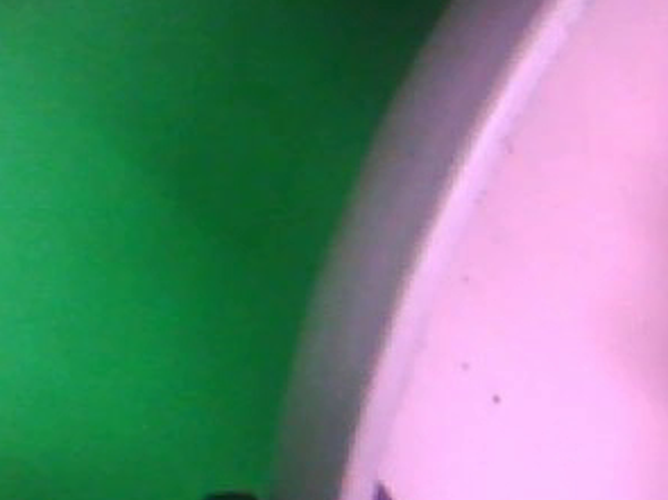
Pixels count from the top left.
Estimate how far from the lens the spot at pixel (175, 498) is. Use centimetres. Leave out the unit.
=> 21.8
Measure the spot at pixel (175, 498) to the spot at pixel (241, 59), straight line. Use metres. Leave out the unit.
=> 0.085
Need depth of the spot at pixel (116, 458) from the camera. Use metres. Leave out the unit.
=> 0.209
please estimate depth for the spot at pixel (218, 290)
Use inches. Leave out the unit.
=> 8.5
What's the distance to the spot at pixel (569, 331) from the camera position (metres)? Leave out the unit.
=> 0.136
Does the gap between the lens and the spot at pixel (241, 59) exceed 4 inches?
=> yes
